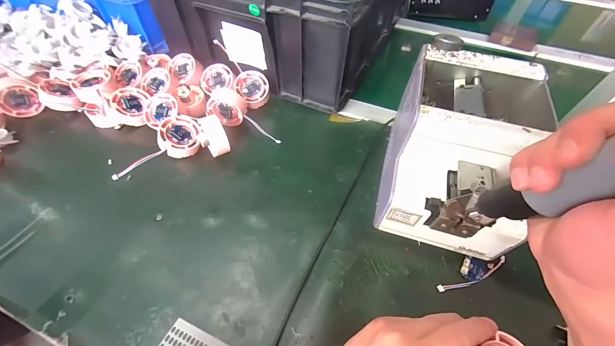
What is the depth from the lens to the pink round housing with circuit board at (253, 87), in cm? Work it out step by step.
Edge pixels: (251, 70), (251, 109)
Actual size across the line of sight ≈ 6.3 cm
Size in pixels = 109 − 70 = 39 px
Focal length ≈ 280 px
Depth = focal length × actual size / size in pixels = 280 × 6.3 / 39 = 45.2 cm
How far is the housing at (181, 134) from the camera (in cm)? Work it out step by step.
Edge pixels: (157, 138), (200, 138)
Actual size across the line of sight ≈ 6.1 cm
Size in pixels = 200 − 157 = 43 px
Depth = focal length × actual size / size in pixels = 280 × 6.1 / 43 = 39.7 cm
